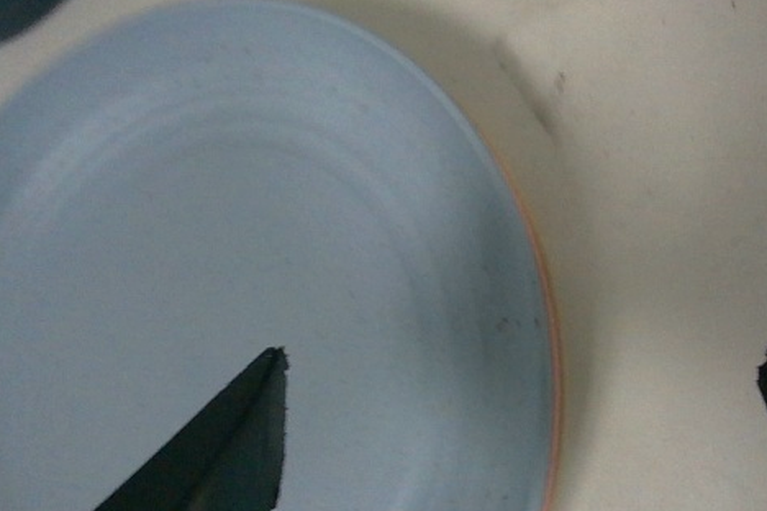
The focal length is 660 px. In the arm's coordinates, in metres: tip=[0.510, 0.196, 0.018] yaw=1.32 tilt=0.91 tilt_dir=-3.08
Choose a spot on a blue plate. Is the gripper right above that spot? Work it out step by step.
Blue plate: at (233, 180)
Where the gripper would land: (584, 383)
Error right in the image ≈ -0.114 m
Error up in the image ≈ 0.067 m
Image right, in the arm's axes = (cos(yaw), sin(yaw)) = (cos(1.32), sin(1.32)) = (0.248, 0.969)
Image up, in the arm's axes = (-sin(yaw), cos(yaw)) = (-0.969, 0.248)
Move = error right × image right + error up × image up = -0.114 × (0.248, 0.969) + 0.067 × (-0.969, 0.248) = (-0.093, -0.094) m
Target = tip + move = (0.510, 0.196) + (-0.093, -0.094) = (0.417, 0.102) m
Length of the move = √((-0.093)² + (-0.094)²) = 0.132 m
Lined up (within 0.02 m)? 0.132 ≥ 0.02, so no
